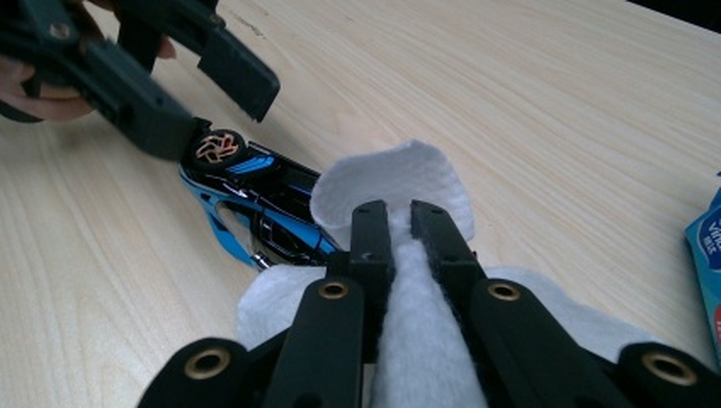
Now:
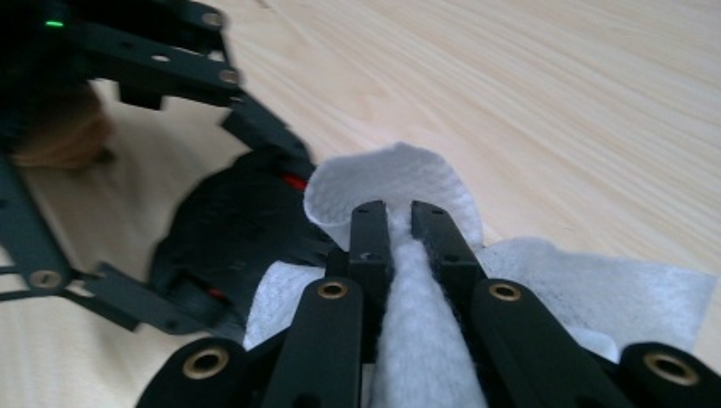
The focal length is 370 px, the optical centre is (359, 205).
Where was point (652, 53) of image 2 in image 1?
[575, 89]
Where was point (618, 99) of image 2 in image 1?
[543, 125]
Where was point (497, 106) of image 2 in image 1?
[445, 126]
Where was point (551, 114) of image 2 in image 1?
[488, 135]
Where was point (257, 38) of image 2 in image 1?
hidden
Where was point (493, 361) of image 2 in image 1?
on the gripper
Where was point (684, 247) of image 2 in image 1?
[575, 240]
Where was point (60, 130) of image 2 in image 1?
moved
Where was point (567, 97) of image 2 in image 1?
[502, 122]
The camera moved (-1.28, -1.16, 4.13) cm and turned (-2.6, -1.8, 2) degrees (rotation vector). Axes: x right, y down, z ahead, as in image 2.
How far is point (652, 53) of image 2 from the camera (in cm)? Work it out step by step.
In image 1: (575, 89)
Lens distortion: small
With the camera's turn undone = (575, 89) rotated by (2.6, 1.8, -2) degrees = (590, 60)
Disparity in x = 590 − 652 = -62 px
Pixels from centre = 590 − 359 = 231 px
Depth = (focal length × move right − pixels from centre × move ahead) ÷ disparity = (370 × (-1.28) − 231 × 4.13) ÷ (-62) = (-473.6 − 954.03) ÷ (-62) = -1427.63 ÷ (-62) = 23.0 cm
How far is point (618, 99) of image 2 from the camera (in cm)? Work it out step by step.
In image 1: (543, 125)
Lens distortion: small
With the camera's turn undone = (543, 125) rotated by (2.6, 1.8, -2) degrees = (557, 99)
Disparity in x = 557 − 618 = -61 px
Pixels from centre = 557 − 359 = 198 px
Depth = (focal length × move right − pixels from centre × move ahead) ÷ disparity = (370 × (-1.28) − 198 × 4.13) ÷ (-61) = (-473.6 − 817.74) ÷ (-61) = -1291.34 ÷ (-61) = 21.2 cm
